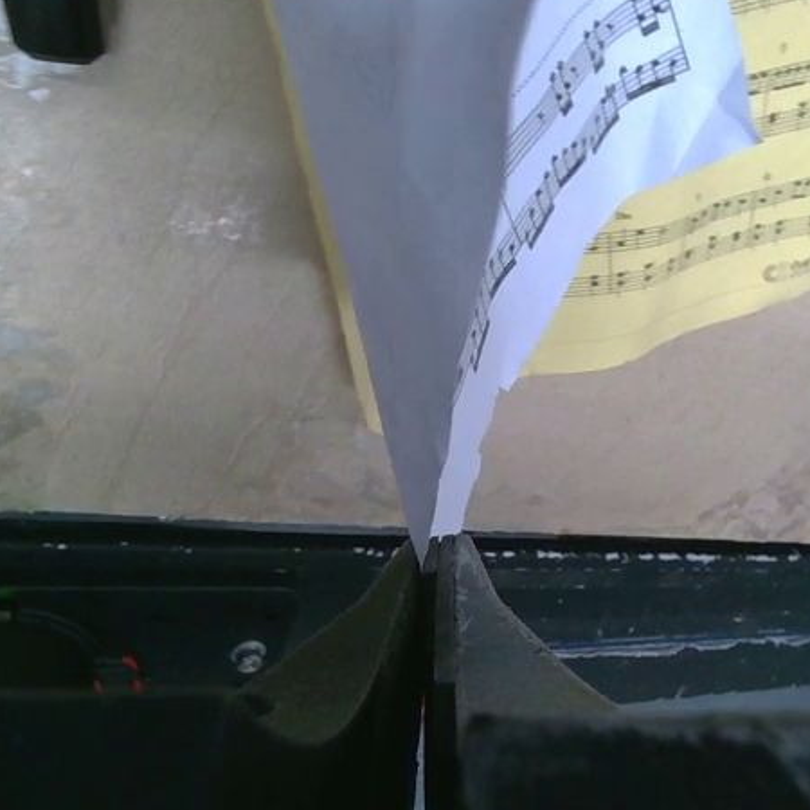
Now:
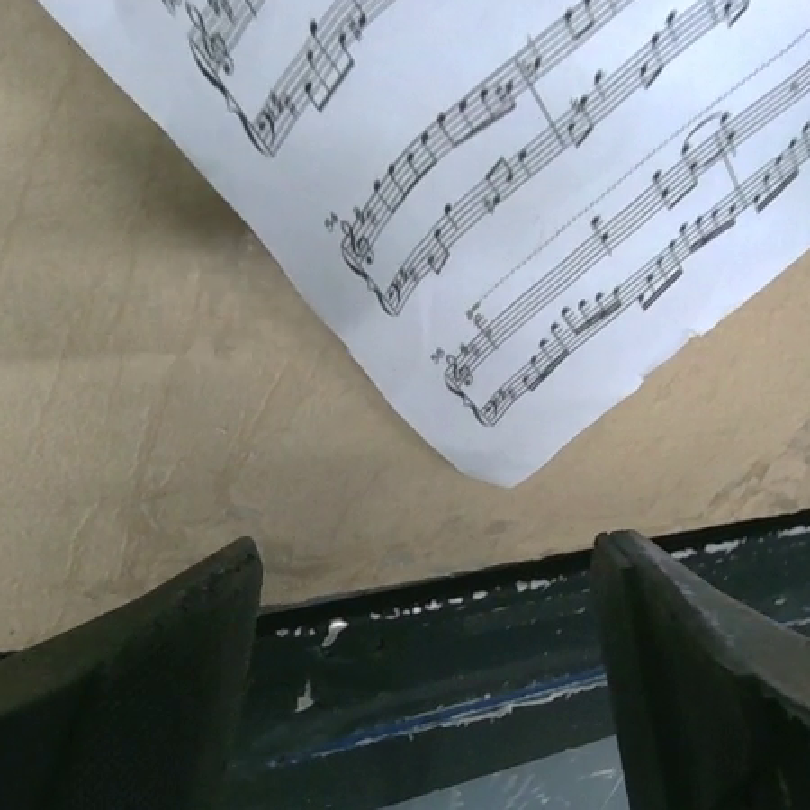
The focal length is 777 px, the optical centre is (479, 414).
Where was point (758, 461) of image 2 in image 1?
[741, 491]
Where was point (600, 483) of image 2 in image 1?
[617, 481]
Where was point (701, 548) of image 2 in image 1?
[683, 554]
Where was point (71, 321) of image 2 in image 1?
[294, 280]
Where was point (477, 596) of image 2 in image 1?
[507, 555]
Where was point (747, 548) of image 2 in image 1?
[721, 564]
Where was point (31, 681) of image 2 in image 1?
on the gripper
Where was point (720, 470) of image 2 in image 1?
[710, 492]
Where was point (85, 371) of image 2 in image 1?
[291, 317]
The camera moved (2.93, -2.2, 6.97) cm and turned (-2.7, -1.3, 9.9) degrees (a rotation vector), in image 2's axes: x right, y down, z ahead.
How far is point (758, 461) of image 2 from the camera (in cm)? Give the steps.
Same point in image 1: (741, 491)
Lens distortion: small
Corrected for the turn = (741, 491) rotated by (2.7, 1.3, -9.9) degrees = (766, 407)
Parallax in y = 407 - 461 = -54 px
Pixels from centre = 407 - 414 = -7 px
Depth = (focal length * move down - pixels from centre * move ahead) / parallax = (777 * (-2.2) - (-7) * 6.97) / (-54) = (-1709.4 - (-48.79)) / (-54) = -1660.61 / (-54) = 30.8 cm
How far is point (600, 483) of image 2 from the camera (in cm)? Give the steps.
Same point in image 1: (617, 481)
Lens distortion: small
Corrected for the turn = (617, 481) rotated by (2.7, 1.3, -9.9) degrees = (641, 418)
Parallax in y = 418 - 483 = -65 px
Pixels from centre = 418 - 414 = 4 px
Depth = (focal length * move down - pixels from centre * move ahead) / parallax = (777 * (-2.2) - 4 * 6.97) / (-65) = (-1709.4 - 27.88) / (-65) = -1737.28 / (-65) = 26.7 cm
